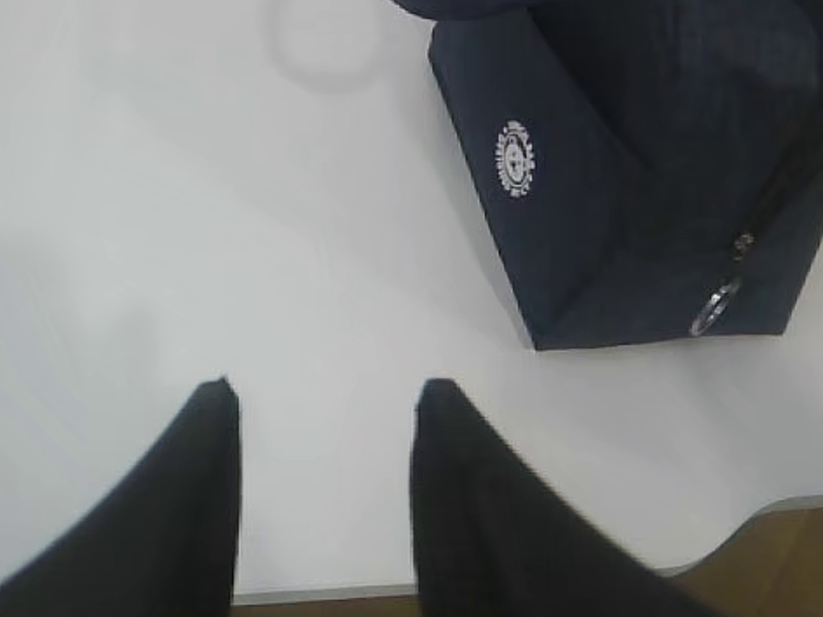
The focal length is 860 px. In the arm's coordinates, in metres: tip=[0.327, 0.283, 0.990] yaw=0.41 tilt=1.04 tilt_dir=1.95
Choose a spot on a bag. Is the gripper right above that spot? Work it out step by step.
Bag: at (649, 47)
Going straight down, the gripper lands: below the picture
Gap right in the picture ~ 0.107 m
Gap up in the picture ~ 0.165 m
Picture right, in the arm's axes = (cos(yaw), sin(yaw)) = (cos(0.41), sin(0.41)) = (0.917, 0.399)
Picture up, in the arm's axes = (-sin(yaw), cos(yaw)) = (-0.399, 0.917)
Move = gap right * picture right + gap up * picture up = 0.107 * (0.917, 0.399) + 0.165 * (-0.399, 0.917) = (0.032, 0.194) m
New position = tip + move = (0.327, 0.283) + (0.032, 0.194) = (0.359, 0.477) m
Distance to move = sqrt(0.032**2 + 0.194**2) = 0.197 m
Lined up (within 0.02 m)? 0.197 >= 0.02, so no
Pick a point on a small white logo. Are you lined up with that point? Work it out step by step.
Small white logo: at (513, 147)
Going straight down, the gripper lands: below the picture
Gap right in the picture ~ 0.091 m
Gap up in the picture ~ 0.207 m
Picture right, in the arm's axes = (cos(yaw), sin(yaw)) = (cos(0.41), sin(0.41)) = (0.917, 0.399)
Picture up, in the arm's axes = (-sin(yaw), cos(yaw)) = (-0.399, 0.917)
Move = gap right * picture right + gap up * picture up = 0.091 * (0.917, 0.399) + 0.207 * (-0.399, 0.917) = (0.001, 0.226) m
New position = tip + move = (0.327, 0.283) + (0.001, 0.226) = (0.328, 0.509) m
Distance to move = sqrt(0.001**2 + 0.226**2) = 0.226 m
Lined up (within 0.02 m)? 0.226 >= 0.02, so no
